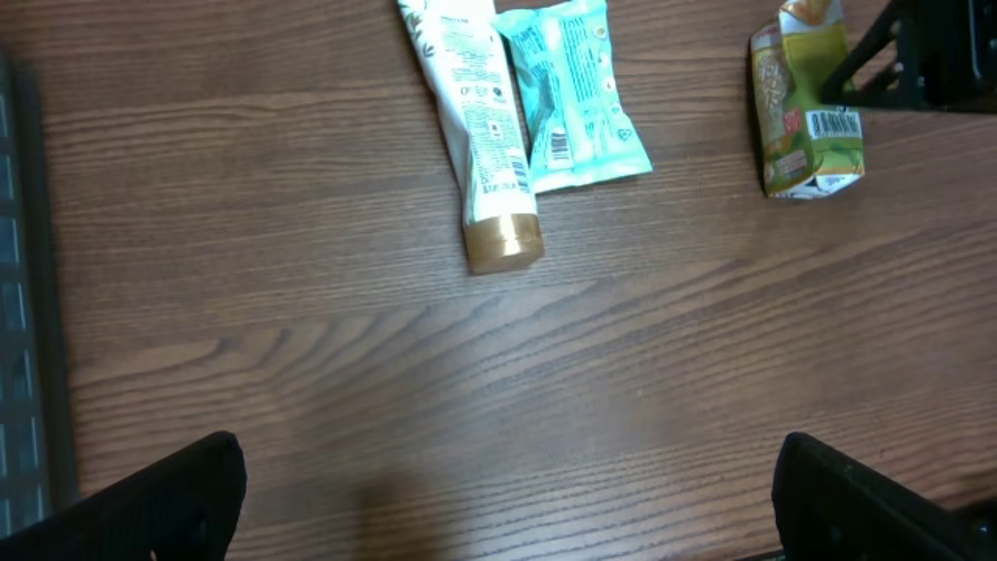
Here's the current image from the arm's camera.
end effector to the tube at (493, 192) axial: 22.7 cm
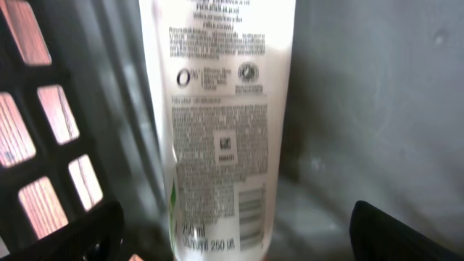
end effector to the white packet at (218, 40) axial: 2.2 cm
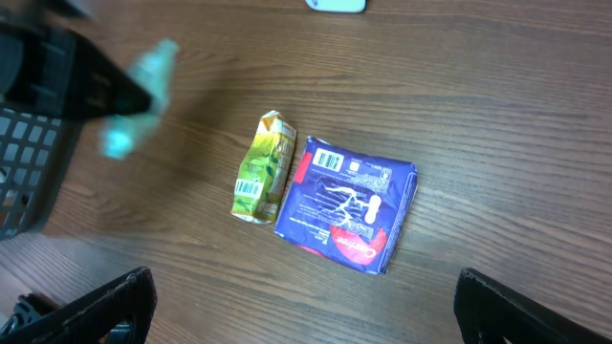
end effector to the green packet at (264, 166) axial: 27.3 cm
